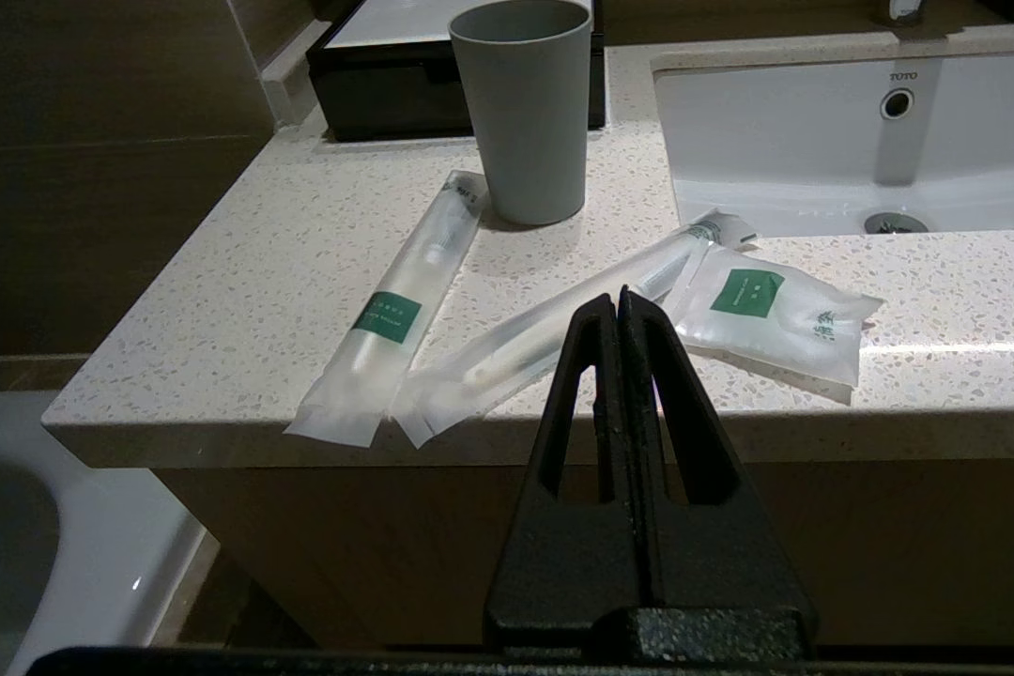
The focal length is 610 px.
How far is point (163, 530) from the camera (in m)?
0.50
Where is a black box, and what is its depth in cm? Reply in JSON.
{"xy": [388, 75], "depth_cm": 43.4}
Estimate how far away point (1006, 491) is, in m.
0.31
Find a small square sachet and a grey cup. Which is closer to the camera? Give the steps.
Small square sachet: pixel (773, 314), depth ~ 27.6 cm
Grey cup: pixel (526, 104), depth ~ 31.3 cm
Compare the depths: 27.6 < 31.3
Closer to the camera: small square sachet
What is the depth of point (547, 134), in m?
0.33
